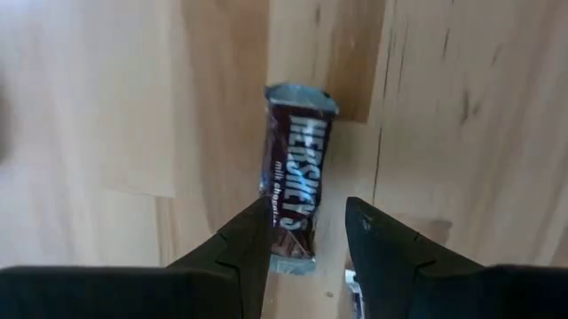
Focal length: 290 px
Question: the depth at the dark brown candy near column 297, row 181?
1) 0.03 meters
2) 0.06 meters
3) 0.12 meters
4) 0.24 meters
Answer: 3)

